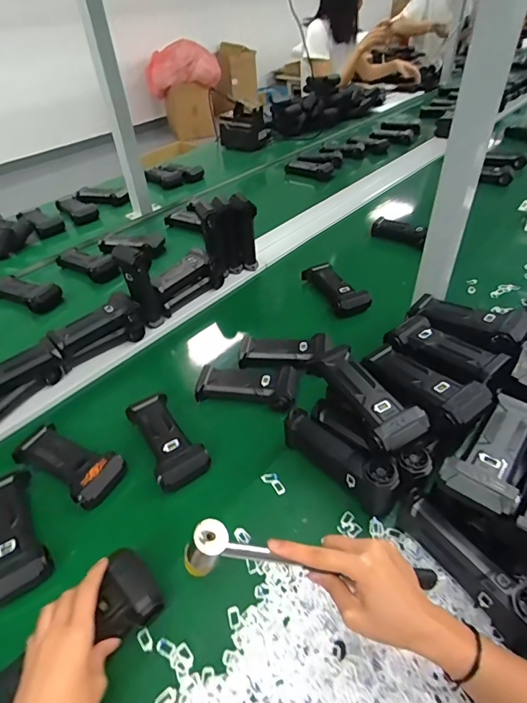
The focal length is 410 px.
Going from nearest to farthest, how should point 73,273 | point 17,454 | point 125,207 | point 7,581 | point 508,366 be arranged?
point 7,581 → point 508,366 → point 17,454 → point 73,273 → point 125,207

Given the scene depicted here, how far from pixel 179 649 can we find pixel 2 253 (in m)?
1.008

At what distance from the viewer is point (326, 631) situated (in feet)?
1.316

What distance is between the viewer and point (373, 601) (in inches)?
13.05

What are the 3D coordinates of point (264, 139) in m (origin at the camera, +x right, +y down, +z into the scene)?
(0.004, -0.836, 1.613)

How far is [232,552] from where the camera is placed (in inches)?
14.06

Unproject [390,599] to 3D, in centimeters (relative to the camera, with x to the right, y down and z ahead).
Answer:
(10.3, 20.1, 33.2)

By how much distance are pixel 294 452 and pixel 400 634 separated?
25.6 centimetres

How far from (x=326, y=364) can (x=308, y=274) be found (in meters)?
0.371

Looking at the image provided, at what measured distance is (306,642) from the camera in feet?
1.302

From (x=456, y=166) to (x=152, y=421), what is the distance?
0.547m

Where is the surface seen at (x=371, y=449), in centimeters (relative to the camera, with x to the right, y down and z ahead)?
(12.9, 11.6, 48.8)

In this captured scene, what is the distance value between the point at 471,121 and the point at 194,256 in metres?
0.528

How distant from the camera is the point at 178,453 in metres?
0.548

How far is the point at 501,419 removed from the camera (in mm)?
461

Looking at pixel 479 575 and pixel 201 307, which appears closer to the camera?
pixel 479 575

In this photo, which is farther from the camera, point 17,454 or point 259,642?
point 17,454

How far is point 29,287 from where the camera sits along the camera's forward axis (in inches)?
34.74

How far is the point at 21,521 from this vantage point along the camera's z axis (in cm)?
50.2

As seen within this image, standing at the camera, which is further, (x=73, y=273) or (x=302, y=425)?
(x=73, y=273)

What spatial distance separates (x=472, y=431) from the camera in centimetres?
56.6

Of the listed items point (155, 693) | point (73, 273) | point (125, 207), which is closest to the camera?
point (155, 693)

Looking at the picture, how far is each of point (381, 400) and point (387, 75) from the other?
2.396 meters
